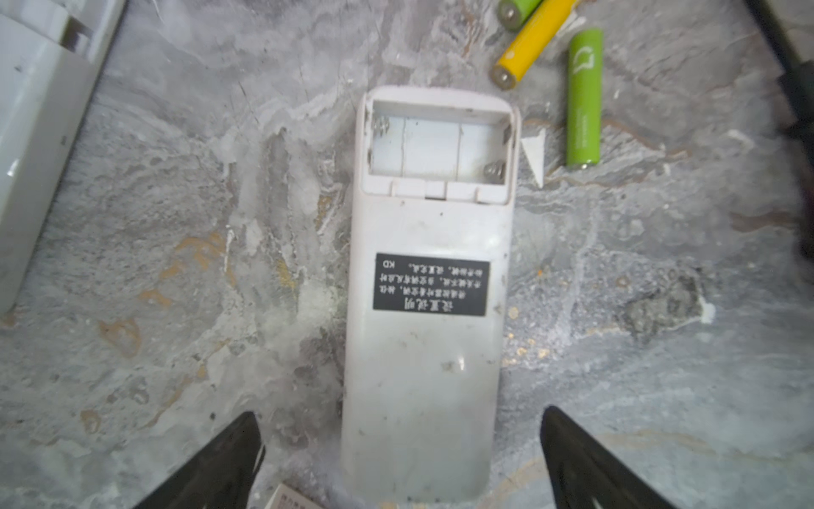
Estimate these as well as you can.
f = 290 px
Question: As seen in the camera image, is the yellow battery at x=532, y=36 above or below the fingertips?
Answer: above

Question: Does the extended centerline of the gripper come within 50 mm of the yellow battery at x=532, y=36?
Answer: no

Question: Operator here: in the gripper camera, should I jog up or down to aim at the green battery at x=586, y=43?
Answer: up

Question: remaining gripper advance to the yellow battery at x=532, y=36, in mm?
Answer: 58 mm

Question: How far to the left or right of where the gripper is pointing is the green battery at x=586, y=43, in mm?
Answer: right by 67 mm

